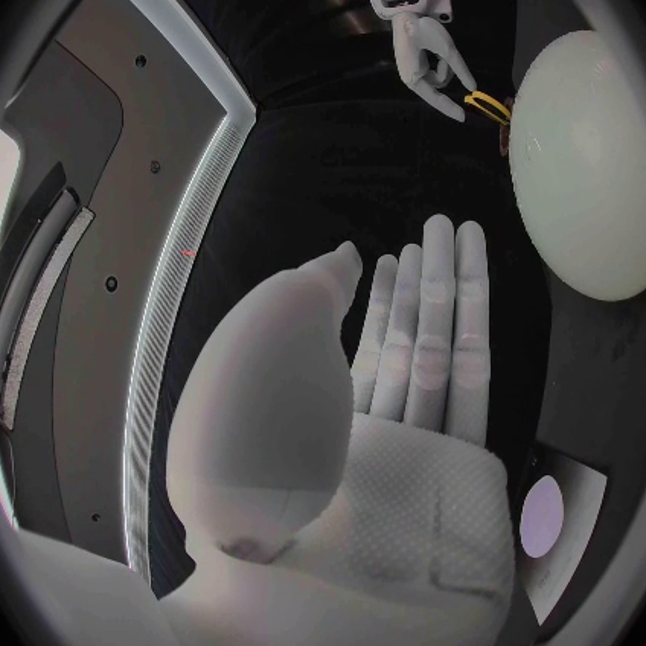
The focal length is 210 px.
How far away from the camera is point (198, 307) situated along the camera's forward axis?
1.18 metres

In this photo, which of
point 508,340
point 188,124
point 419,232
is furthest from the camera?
point 188,124

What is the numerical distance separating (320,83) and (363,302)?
3.983 ft

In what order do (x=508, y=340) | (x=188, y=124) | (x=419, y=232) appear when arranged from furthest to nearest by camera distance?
1. (x=188, y=124)
2. (x=419, y=232)
3. (x=508, y=340)

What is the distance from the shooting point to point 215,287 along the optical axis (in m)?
1.13

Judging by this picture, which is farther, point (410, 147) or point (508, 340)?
point (410, 147)

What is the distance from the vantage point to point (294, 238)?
0.89 metres

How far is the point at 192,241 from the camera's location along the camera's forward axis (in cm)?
125.2

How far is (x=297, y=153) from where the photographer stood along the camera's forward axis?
992mm

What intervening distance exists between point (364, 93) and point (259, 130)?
0.83 m

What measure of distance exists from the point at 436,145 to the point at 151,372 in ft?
6.42

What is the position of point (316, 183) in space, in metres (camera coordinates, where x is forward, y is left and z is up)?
(0.886, 0.034, 0.527)

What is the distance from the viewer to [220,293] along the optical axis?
1.09m

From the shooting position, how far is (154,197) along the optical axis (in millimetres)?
949

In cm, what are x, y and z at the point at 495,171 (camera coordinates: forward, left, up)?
(51.3, -63.3, 43.5)

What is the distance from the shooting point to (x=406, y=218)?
65.7 cm

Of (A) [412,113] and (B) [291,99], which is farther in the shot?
(B) [291,99]

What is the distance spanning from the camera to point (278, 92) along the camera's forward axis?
1071 mm

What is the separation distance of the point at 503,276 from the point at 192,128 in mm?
1760

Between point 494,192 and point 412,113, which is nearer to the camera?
point 494,192

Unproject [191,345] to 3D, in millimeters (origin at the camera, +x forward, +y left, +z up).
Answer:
(1153, 834, -119)

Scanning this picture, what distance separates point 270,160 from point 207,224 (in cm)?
60.5

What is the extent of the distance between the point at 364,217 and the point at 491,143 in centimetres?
59.1
